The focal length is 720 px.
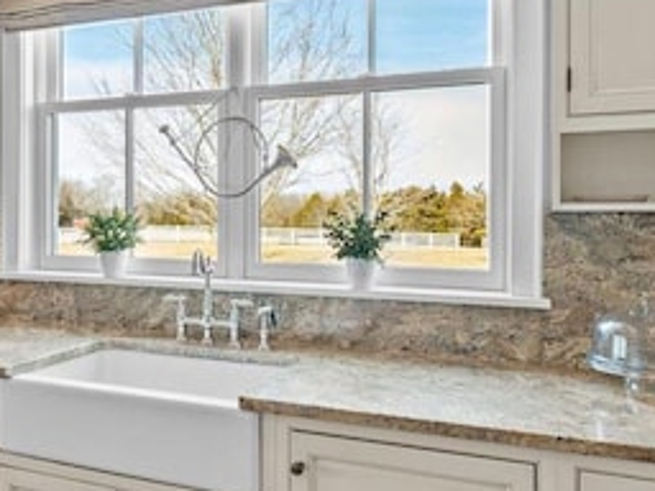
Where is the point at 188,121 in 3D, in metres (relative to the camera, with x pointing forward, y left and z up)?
(2.58, 0.52, 0.46)

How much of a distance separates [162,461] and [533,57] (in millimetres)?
1512

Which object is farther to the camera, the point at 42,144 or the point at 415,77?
the point at 42,144

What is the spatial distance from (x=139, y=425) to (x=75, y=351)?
54 cm

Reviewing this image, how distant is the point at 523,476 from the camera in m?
1.50

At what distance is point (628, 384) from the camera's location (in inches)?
70.3

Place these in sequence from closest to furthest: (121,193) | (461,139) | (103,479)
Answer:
(103,479) < (461,139) < (121,193)

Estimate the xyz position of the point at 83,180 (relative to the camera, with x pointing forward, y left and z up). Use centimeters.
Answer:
(278, 97, 26)

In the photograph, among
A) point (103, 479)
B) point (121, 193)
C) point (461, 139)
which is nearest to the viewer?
point (103, 479)

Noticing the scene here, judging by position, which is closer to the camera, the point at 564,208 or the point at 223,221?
the point at 564,208

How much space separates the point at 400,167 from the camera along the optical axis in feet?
7.68

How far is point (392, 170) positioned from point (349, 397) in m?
0.89

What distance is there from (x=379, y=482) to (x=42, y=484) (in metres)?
0.95

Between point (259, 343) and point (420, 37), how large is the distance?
111 centimetres

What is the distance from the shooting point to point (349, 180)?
7.86 ft

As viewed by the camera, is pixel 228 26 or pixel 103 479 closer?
pixel 103 479

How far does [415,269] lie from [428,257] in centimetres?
6

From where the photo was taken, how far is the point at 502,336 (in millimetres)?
2122

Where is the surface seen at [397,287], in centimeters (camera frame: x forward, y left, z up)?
(231, -21, -13)

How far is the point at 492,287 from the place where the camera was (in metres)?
2.22

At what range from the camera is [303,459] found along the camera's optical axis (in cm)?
167

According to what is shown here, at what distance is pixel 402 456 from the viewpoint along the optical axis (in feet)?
5.20

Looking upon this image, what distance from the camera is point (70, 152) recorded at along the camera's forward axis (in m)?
2.79
